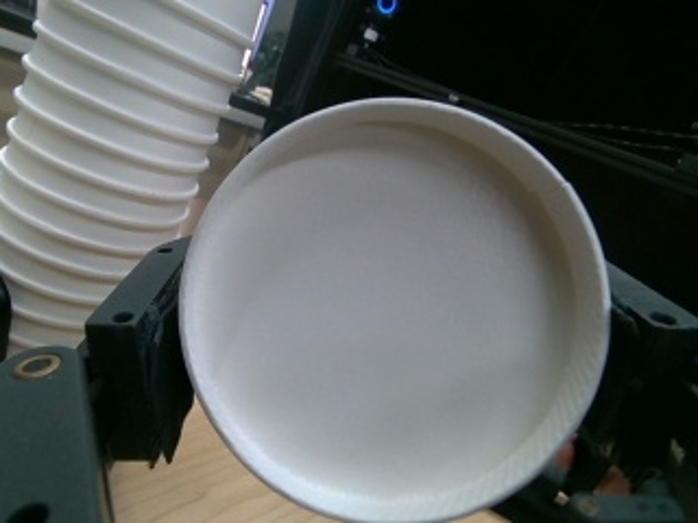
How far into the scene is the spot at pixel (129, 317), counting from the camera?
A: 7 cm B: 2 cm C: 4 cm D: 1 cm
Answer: A
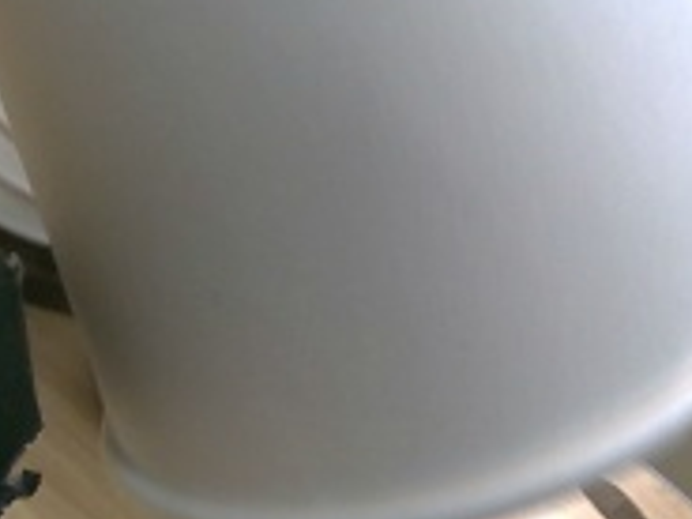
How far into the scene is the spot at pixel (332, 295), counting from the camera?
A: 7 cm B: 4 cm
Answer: A
